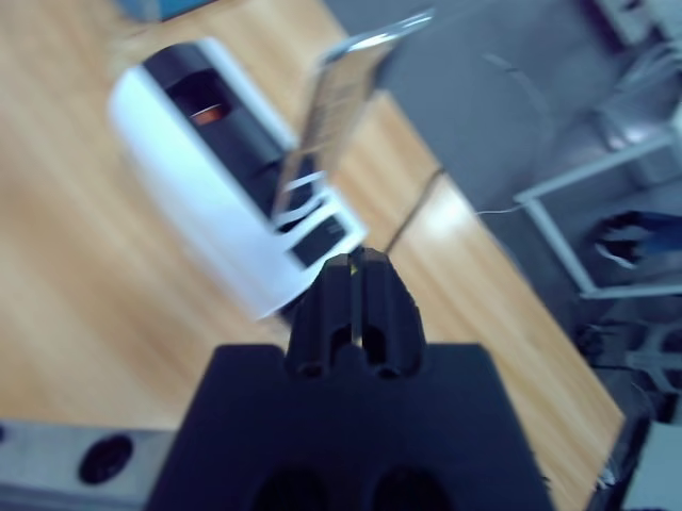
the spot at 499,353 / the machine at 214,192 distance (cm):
53.8
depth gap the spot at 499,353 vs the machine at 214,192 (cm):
34.2
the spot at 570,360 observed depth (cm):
63.3
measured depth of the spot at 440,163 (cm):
159.2
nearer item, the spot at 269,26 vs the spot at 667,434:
spot at 269,26
